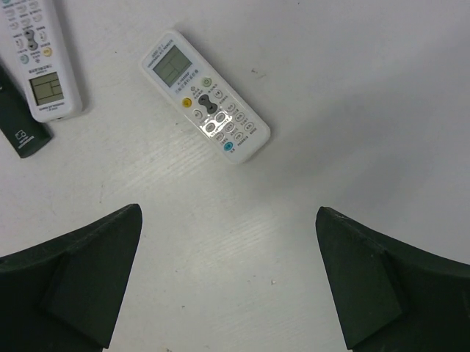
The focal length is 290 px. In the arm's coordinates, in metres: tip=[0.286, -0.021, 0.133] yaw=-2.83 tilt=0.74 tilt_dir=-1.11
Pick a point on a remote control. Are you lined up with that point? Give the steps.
Remote control: at (177, 69)
Where the gripper would land if it went straight down: (248, 175)
Gap right in the picture ≈ -0.063 m
Gap up in the picture ≈ 0.096 m
Picture right, in the arm's axes = (cos(yaw), sin(yaw)) = (cos(-2.83), sin(-2.83)) = (-0.952, -0.307)
Picture up, in the arm's axes = (-sin(yaw), cos(yaw)) = (0.307, -0.952)
Move = gap right × picture right + gap up × picture up = -0.063 × (-0.952, -0.307) + 0.096 × (0.307, -0.952) = (0.089, -0.072) m
New position = tip + move = (0.286, -0.021) + (0.089, -0.072) = (0.375, -0.093) m
Distance to move = √(0.089² + (-0.072)²) = 0.114 m
Lined up (within 0.02 m)? 0.114 ≥ 0.02, so no
